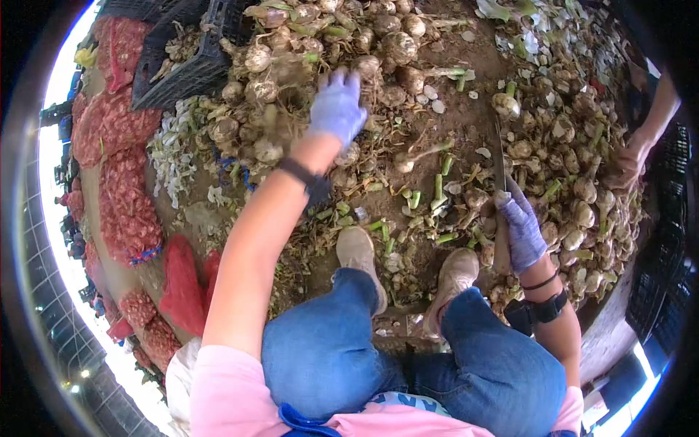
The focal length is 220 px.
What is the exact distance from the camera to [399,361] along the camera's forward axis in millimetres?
389

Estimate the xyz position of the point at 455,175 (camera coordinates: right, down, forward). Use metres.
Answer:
(0.217, -0.093, 0.464)

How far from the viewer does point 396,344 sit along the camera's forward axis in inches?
17.56

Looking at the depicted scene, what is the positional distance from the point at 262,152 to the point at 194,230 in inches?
22.87

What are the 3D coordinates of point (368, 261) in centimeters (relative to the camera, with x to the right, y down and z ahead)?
(2.1, 10.2, 50.8)

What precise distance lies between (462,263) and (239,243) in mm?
467

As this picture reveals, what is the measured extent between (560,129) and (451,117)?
0.252 meters

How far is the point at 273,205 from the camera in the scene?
0.256m

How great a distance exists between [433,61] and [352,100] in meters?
0.265

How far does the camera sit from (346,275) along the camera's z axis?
42.7cm

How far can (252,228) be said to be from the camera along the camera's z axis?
243mm

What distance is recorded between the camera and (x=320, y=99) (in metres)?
0.304

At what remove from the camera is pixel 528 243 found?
0.745ft

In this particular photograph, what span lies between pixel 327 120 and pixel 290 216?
0.145m

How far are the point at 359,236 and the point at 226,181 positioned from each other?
46.4 centimetres

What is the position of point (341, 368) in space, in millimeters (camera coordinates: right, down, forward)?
(-16, 135, 166)

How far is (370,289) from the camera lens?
44.5cm

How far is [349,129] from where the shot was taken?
30.1 centimetres
